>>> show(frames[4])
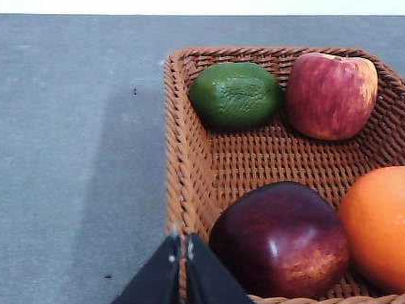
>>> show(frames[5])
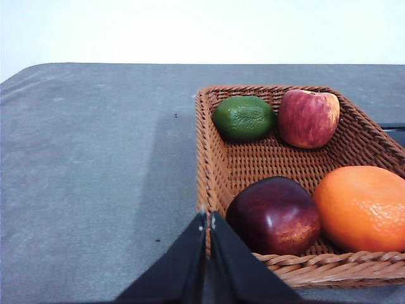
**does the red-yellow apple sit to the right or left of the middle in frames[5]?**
right

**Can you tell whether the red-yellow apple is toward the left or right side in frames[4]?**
right

